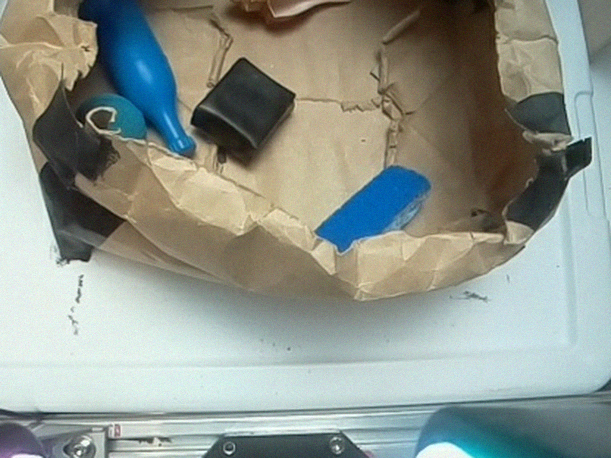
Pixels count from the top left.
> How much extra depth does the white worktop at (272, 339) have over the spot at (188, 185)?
9.4 centimeters
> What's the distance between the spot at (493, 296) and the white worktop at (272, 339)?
13.4 centimeters
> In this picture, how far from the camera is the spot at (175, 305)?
27.0 centimeters
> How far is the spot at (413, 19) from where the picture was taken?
33.1 centimeters
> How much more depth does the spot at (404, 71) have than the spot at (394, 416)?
4.7 centimeters
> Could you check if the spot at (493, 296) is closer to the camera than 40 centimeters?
yep
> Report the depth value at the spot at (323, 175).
30.7 centimeters
